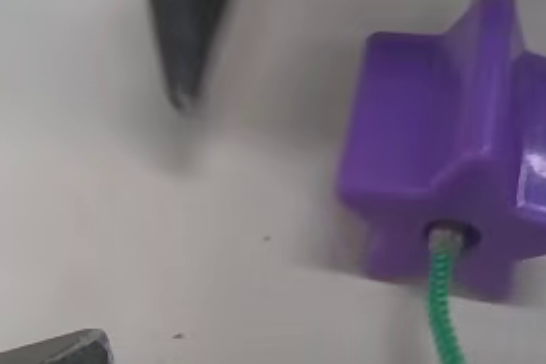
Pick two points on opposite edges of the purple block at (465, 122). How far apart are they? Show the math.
True size ≈ 3.8 cm
Opposite edges: (461, 284), (468, 10)
Size in pixels = √((468 - 461)² + (284 - 10)²) = 274 px
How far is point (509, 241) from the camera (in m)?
0.102
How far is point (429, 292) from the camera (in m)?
0.108
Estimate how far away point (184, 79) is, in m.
0.108
